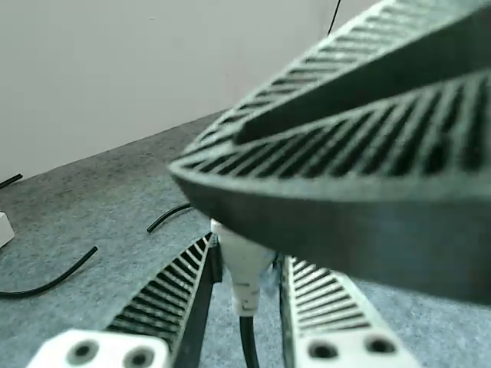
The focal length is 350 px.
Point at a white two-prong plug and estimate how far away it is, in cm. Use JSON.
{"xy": [243, 285], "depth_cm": 12.4}
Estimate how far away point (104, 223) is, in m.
0.345
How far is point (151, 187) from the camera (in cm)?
39.7
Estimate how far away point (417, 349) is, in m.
0.221
